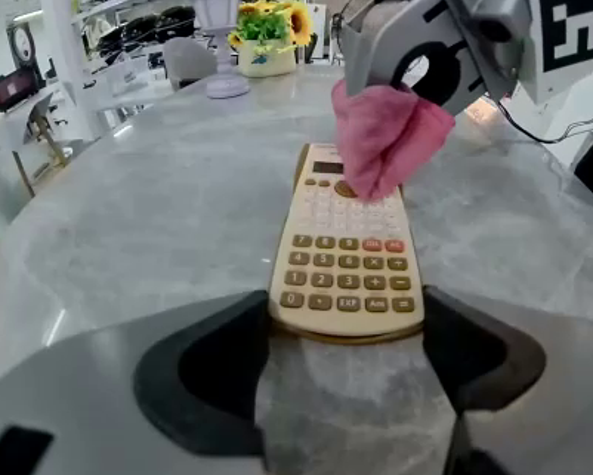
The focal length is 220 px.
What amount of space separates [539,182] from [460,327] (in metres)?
0.252

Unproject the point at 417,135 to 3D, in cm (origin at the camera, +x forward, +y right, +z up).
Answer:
(11.0, 7.2, 6.0)

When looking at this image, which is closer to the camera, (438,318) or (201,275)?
(438,318)

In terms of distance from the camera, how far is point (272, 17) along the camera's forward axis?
0.918 ft

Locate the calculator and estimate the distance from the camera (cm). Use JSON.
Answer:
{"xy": [345, 250], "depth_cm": 11.4}

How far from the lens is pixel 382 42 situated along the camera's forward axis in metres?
0.081

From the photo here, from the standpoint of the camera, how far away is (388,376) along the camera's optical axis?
3.63 inches

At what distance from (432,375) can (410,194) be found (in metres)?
0.127

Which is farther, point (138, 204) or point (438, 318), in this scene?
point (138, 204)

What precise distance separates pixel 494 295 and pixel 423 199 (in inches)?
3.46

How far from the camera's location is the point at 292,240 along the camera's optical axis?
4.72 inches

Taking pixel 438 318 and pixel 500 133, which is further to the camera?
pixel 500 133

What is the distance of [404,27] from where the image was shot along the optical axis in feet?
0.237

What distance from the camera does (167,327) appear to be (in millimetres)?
128

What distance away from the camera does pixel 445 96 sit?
0.109 meters

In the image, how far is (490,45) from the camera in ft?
0.213

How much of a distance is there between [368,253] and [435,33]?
129 mm

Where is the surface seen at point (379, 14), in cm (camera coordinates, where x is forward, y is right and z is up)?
(8.0, 4.2, 12.6)
